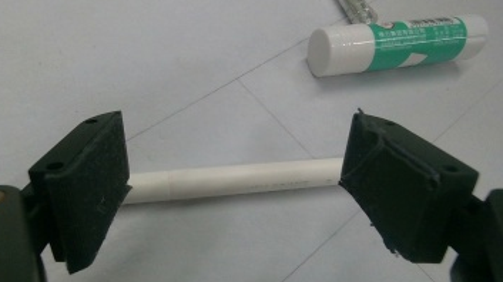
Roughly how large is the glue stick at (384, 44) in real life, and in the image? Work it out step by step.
Real size ≈ 9.8 cm
Edges: (309, 53), (487, 33)
Apparent size = √((487 - 309)² + (53 - 33)²) = 179 px
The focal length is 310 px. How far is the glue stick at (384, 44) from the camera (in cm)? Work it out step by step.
Distance from the camera = focal length × real size / apparent size = 310 × 9.8 / 179 = 17.0 cm
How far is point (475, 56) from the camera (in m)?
0.194
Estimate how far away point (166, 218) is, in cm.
13.4
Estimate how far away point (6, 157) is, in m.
0.140
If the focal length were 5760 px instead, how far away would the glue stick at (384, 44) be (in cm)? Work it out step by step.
Distance from the camera = focal length × real size / apparent size = 5760 × 9.8 / 179 = 315.4 cm
